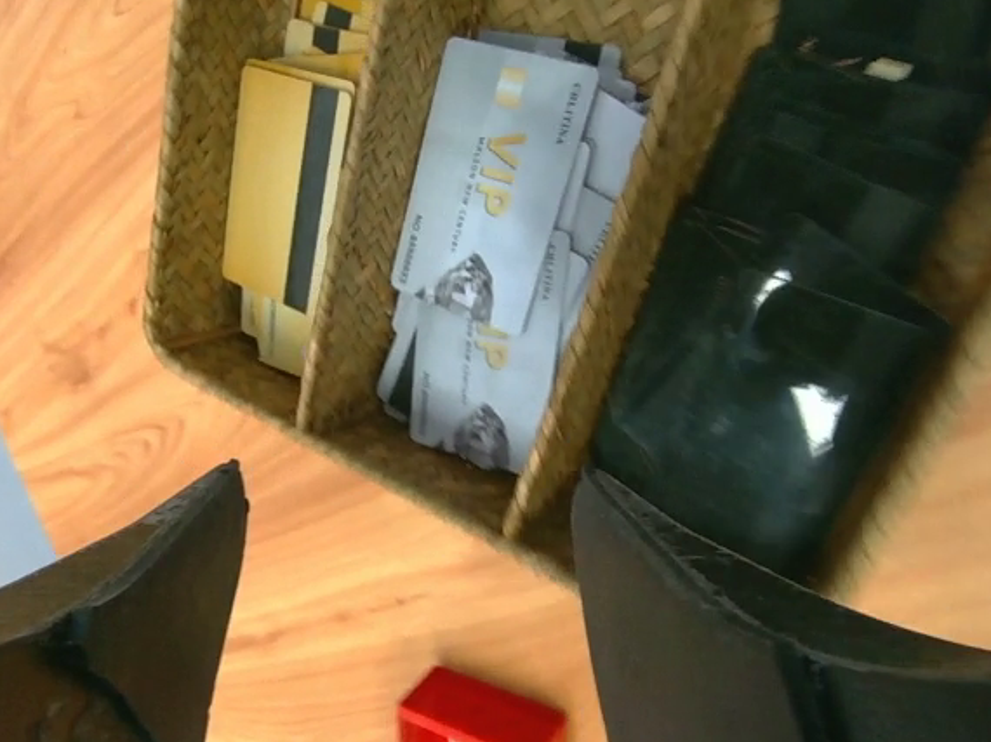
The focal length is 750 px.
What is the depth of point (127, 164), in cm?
36.9
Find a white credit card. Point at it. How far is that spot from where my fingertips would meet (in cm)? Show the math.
Where the fingertips would meet: at (410, 483), depth ≈ 14.9 cm
White credit card: at (513, 96), depth ≈ 23.7 cm
Ahead = object depth − fingertip depth = 23.7 − 14.9 = 8.8 cm
Right of the fingertips ≈ 3.2 cm
Down from the fingertips ≈ -11.2 cm
Distance = √(ahead² + right² + down²) = √(8.8² + 3.2² + (-11.2)²) = 14.6 cm
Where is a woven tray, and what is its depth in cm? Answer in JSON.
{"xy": [687, 18], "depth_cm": 17.1}
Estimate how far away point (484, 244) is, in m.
0.25
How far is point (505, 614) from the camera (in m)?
0.31
